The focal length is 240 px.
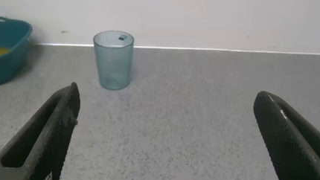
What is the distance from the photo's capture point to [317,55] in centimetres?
79.3

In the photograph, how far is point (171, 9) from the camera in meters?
0.669

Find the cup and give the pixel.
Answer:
(114, 58)

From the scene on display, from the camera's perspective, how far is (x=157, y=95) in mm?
540

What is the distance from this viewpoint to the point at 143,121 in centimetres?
47.1

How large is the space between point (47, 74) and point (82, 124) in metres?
0.196

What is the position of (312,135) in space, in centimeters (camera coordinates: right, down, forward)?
(5.7, 1.7, 9.2)

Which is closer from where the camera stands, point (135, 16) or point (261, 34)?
point (135, 16)

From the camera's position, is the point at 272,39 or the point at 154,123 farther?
the point at 272,39

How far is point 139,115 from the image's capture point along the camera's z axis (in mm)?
484

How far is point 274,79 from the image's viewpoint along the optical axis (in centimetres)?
64.5

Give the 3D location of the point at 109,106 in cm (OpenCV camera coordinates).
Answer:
(-10.5, 3.5, 49.5)

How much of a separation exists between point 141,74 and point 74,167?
0.300 m

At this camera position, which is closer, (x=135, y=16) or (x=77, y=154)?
(x=77, y=154)

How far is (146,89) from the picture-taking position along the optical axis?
0.554 meters

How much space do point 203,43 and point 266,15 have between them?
0.185 m

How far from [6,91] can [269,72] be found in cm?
65.0

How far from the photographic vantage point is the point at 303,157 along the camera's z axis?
85mm
